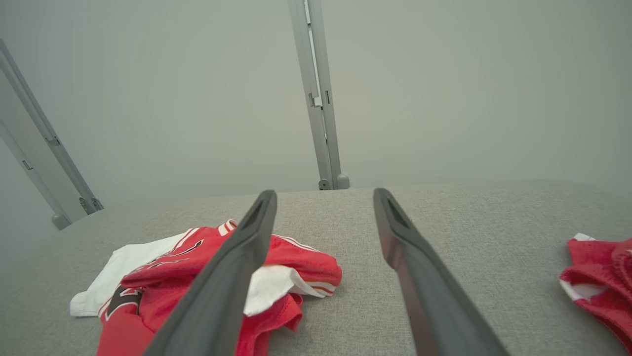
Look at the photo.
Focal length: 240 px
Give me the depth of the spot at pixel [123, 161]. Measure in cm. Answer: Around 87.0 cm
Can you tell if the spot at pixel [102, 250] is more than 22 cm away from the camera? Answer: Yep
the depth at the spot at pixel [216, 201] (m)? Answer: Around 0.496 m
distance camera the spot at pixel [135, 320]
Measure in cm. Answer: Around 18.4 cm
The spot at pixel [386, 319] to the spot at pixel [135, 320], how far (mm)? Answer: Around 209 mm
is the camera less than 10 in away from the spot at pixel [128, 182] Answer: Nope
